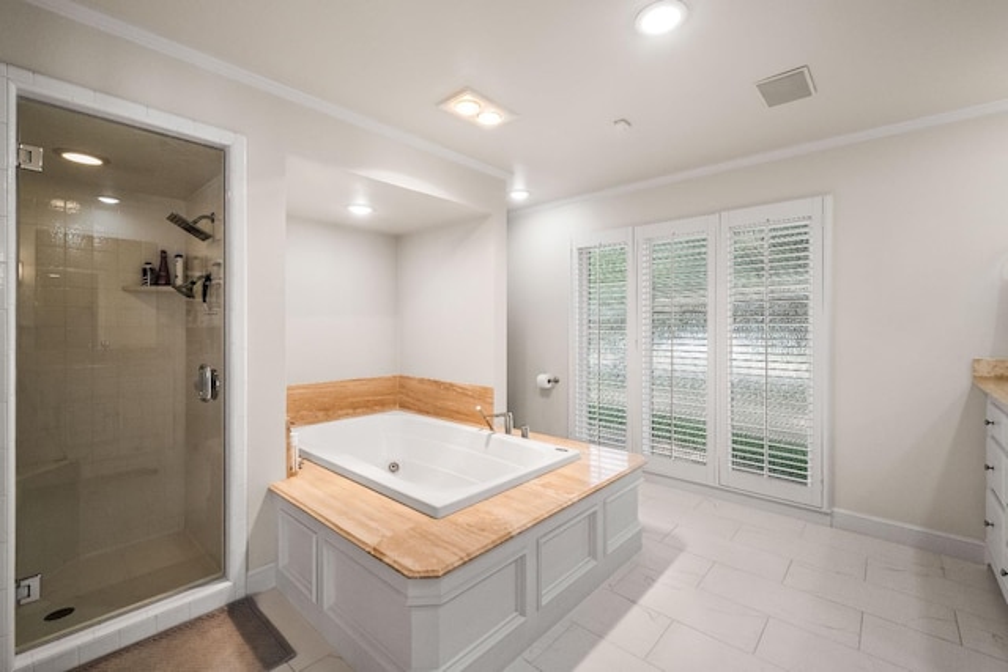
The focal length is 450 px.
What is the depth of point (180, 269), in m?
2.281
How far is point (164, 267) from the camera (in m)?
2.260
